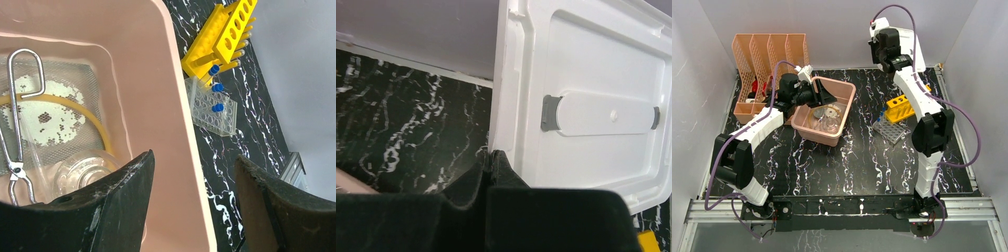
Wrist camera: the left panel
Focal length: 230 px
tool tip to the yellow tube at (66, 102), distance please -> About 7.5 in
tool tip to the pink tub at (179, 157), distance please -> About 3.4 in
